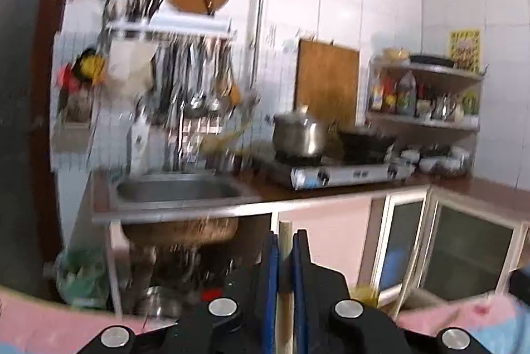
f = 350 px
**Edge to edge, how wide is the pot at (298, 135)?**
Around 0.8 feet, I'd say.

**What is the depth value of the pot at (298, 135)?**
About 4.7 feet from the camera.

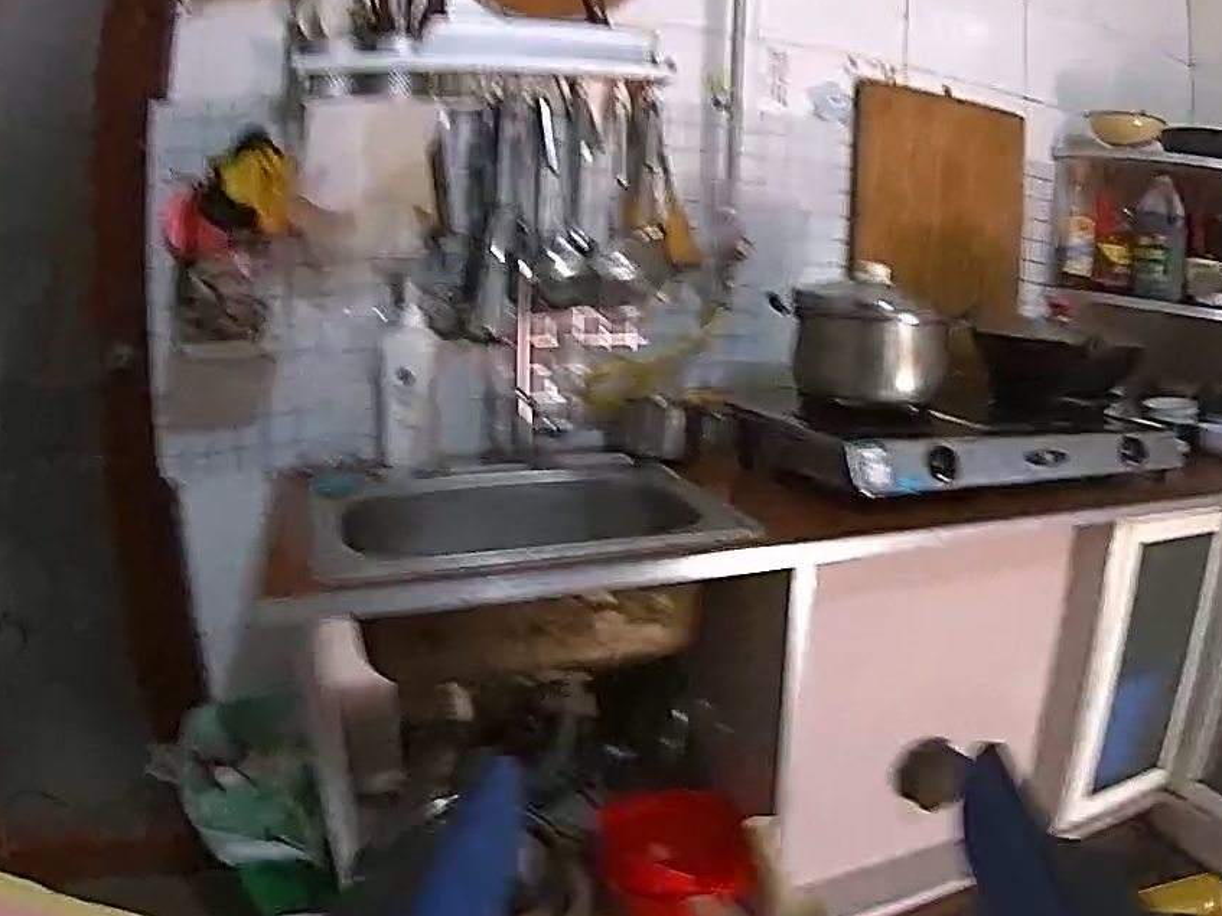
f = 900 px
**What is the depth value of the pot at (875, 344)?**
About 4.1 feet from the camera.

